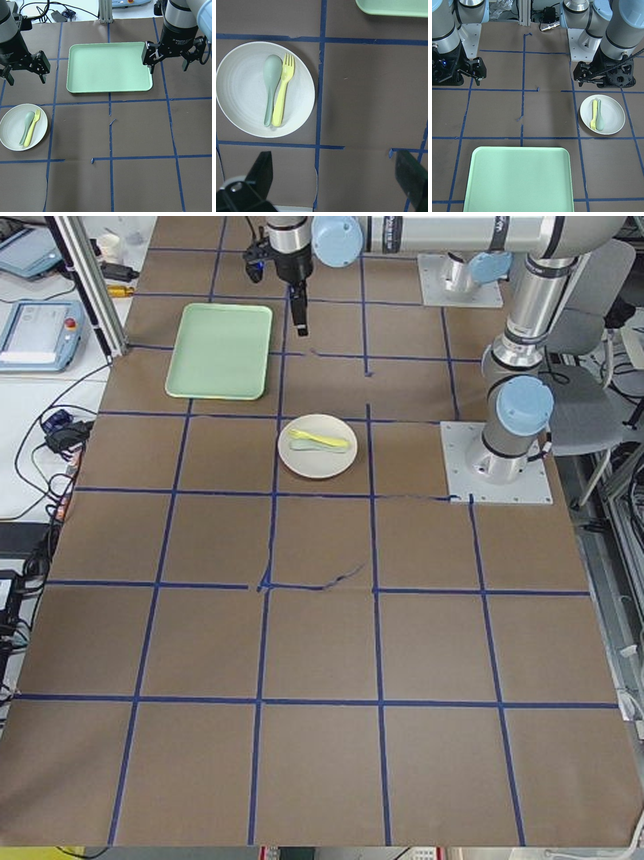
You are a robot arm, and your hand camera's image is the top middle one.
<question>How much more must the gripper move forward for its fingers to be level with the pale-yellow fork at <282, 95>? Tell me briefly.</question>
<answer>The approach depth from the fingertips to the pale-yellow fork at <282, 95> is about 26.5 centimetres.</answer>
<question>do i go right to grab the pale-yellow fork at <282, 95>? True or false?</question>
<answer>False.</answer>
